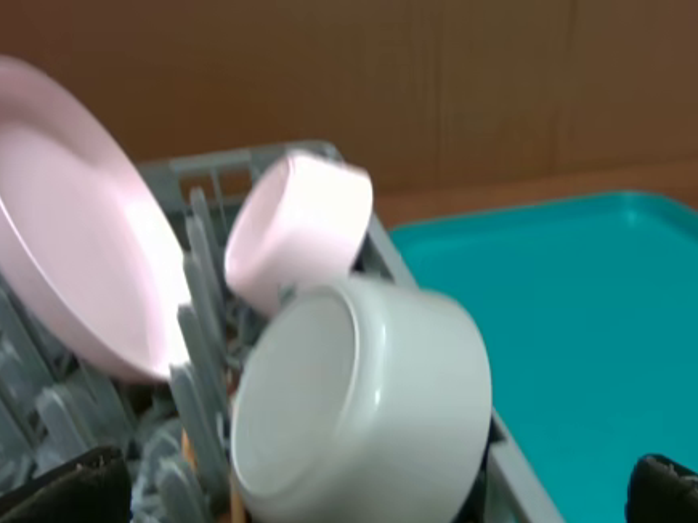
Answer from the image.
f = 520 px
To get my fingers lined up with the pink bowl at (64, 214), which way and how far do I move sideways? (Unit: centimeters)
Left 18.0 cm
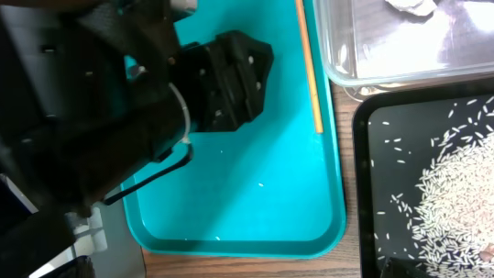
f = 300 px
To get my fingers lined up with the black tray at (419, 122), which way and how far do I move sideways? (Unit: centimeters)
Right 16.2 cm
